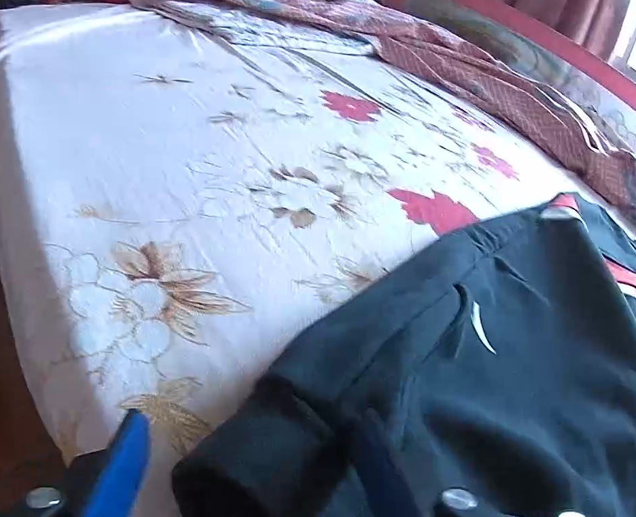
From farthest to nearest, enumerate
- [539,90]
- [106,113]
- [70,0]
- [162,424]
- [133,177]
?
[539,90] → [70,0] → [106,113] → [133,177] → [162,424]

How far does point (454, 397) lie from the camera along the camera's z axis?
17.2cm

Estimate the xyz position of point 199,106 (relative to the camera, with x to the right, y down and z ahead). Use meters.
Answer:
(-0.108, -0.149, 0.373)

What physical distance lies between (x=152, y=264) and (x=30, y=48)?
48.7 centimetres

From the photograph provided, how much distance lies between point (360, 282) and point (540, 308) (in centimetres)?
13.8

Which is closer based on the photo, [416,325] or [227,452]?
[227,452]

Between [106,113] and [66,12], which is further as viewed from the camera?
[66,12]

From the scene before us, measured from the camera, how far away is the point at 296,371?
0.453ft

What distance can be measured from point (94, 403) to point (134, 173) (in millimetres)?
168

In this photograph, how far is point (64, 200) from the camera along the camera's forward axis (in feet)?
0.689

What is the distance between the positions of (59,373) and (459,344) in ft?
0.621

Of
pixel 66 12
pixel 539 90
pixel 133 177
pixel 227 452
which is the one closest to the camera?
pixel 227 452

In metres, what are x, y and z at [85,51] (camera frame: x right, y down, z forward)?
(-0.291, -0.291, 0.446)

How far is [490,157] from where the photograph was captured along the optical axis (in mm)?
598

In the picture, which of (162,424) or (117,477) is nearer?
(117,477)

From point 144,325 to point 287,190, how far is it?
0.157 meters

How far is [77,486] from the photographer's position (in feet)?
0.218

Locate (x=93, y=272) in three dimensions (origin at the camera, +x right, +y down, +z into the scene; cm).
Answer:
(-10.5, 0.4, 17.7)

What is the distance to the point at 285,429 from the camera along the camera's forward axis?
120mm

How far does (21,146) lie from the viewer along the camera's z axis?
0.787ft

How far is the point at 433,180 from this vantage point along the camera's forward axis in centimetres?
41.8

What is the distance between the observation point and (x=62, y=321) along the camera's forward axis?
0.499 feet

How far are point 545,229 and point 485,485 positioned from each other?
0.292m
